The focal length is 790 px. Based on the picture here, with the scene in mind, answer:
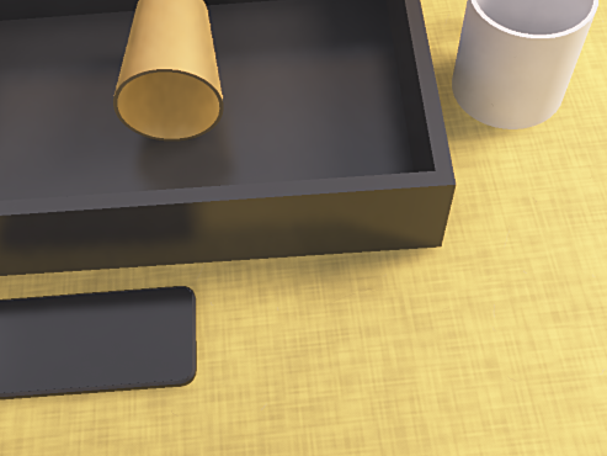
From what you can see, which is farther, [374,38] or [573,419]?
[374,38]

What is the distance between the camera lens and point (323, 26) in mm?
657

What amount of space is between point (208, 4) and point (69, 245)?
0.872 feet

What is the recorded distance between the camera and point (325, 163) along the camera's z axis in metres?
0.584

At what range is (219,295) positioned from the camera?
0.533 m

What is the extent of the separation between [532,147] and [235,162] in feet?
0.718

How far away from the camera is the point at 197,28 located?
57.4cm

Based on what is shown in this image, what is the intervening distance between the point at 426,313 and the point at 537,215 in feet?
0.366

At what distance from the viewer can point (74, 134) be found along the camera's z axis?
605 millimetres

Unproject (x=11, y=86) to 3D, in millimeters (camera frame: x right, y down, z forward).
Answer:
(-235, -114, 633)

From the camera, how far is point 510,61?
0.542 metres

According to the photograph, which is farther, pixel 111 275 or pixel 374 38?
pixel 374 38

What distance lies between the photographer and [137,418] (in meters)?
0.489

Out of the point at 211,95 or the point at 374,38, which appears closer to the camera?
the point at 211,95

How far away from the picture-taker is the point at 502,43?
533 millimetres

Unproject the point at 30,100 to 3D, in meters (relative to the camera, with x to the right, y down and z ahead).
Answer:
(-0.217, -0.101, 0.625)

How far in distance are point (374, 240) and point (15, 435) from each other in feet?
0.857
